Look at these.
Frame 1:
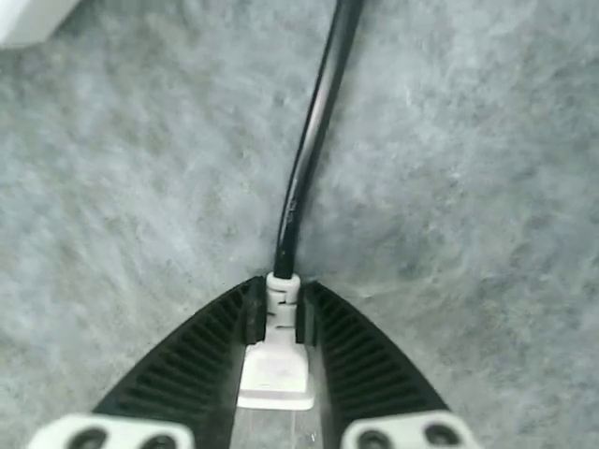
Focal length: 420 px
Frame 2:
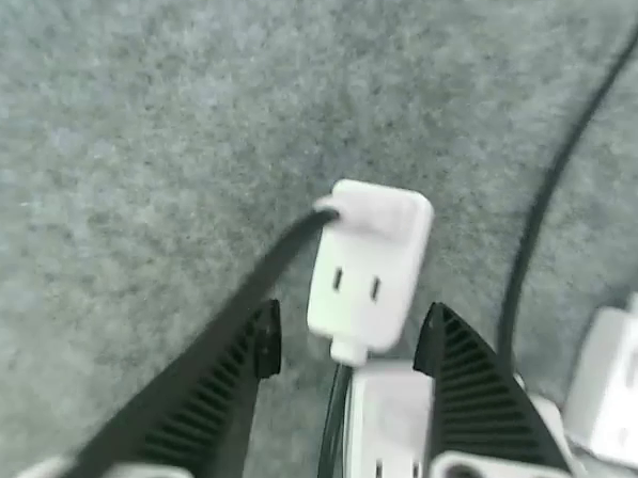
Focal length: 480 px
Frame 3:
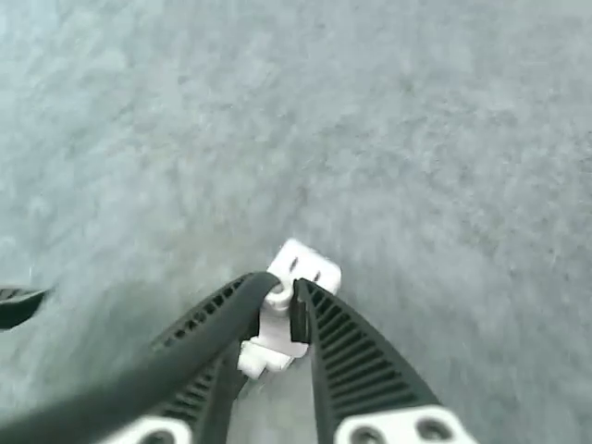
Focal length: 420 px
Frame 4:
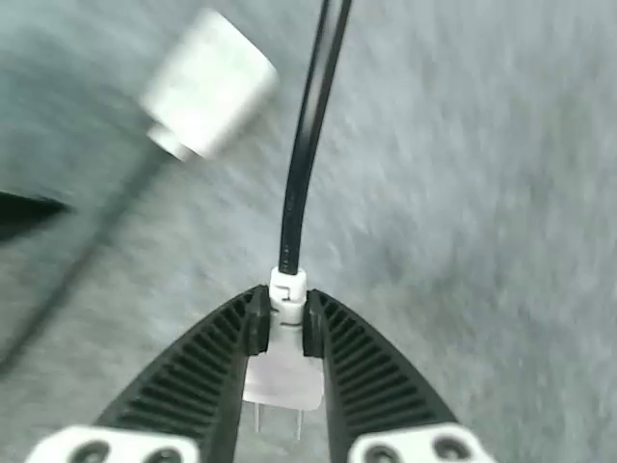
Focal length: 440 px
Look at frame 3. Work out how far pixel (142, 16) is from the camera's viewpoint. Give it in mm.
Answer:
Estimated at 288 mm.
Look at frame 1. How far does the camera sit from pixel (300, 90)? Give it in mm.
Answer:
102 mm, roughly.
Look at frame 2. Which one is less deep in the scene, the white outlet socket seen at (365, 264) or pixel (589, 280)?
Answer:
The white outlet socket seen at (365, 264), I think.
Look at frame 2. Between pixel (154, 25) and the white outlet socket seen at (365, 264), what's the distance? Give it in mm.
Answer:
approx 107 mm
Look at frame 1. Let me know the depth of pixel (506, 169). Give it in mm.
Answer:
It's roughly 110 mm from the lens.
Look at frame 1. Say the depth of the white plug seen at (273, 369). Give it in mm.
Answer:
The depth is 130 mm.
